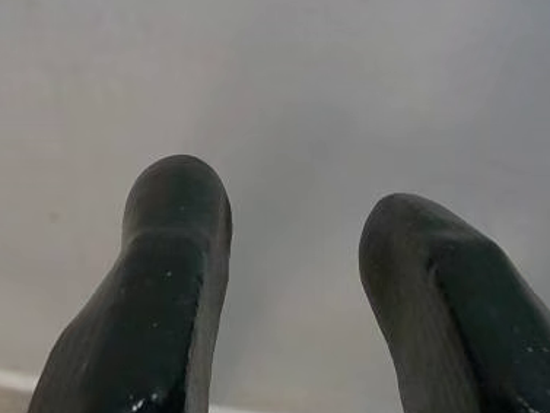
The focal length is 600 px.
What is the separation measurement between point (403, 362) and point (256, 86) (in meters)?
0.351

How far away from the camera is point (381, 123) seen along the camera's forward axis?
430 mm

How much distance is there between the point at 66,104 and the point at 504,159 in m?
0.332

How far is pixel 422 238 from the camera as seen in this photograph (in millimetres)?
82

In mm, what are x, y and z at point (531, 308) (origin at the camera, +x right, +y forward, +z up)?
(28, 67, -11)

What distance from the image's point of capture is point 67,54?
1.357 feet

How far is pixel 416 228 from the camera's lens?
0.280 feet

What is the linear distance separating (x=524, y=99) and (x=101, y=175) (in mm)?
331

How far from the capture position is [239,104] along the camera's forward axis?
42.9 centimetres

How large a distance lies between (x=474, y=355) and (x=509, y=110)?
38.9 cm

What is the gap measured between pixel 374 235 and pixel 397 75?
32.3 cm

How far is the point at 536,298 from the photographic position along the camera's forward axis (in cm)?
7.1

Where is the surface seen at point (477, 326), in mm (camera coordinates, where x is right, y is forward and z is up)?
(22, 65, -13)

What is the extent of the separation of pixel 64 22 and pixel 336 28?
18.5cm

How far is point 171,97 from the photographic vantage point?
0.430m

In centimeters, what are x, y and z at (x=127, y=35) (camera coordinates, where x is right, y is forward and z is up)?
(-10.1, 39.9, 11.7)

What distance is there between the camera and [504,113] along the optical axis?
0.417m

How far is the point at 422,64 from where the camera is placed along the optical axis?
395 mm
